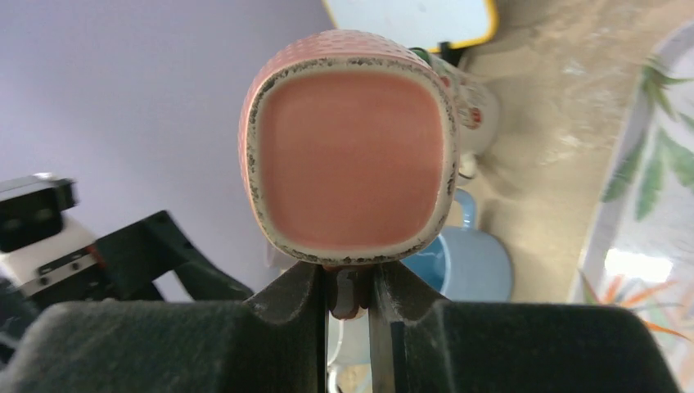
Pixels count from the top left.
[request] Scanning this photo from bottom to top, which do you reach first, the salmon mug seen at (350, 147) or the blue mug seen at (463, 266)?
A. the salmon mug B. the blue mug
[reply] B. the blue mug
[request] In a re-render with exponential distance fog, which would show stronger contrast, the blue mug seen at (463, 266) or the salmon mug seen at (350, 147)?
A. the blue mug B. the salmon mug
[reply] B. the salmon mug
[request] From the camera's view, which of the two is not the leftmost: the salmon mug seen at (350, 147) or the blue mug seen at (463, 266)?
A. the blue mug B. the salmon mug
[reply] A. the blue mug
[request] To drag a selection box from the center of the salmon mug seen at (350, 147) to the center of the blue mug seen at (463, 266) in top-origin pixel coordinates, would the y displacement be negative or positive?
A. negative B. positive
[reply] B. positive
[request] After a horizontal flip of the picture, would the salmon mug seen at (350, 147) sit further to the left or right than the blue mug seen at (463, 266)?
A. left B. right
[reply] B. right
